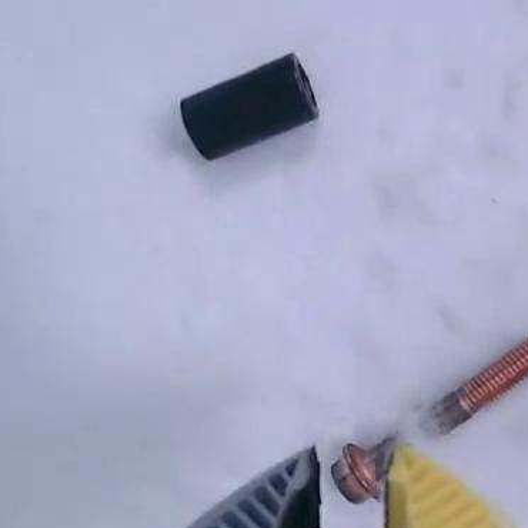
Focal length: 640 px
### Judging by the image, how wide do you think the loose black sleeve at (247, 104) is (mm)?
Approx. 17 mm.

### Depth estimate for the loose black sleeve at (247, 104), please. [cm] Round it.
Approx. 16 cm.

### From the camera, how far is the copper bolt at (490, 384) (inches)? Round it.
Approx. 7 in.

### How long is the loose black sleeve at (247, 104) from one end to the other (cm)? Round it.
Approx. 3 cm.

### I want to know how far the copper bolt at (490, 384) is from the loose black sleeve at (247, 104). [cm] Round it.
Approx. 10 cm.

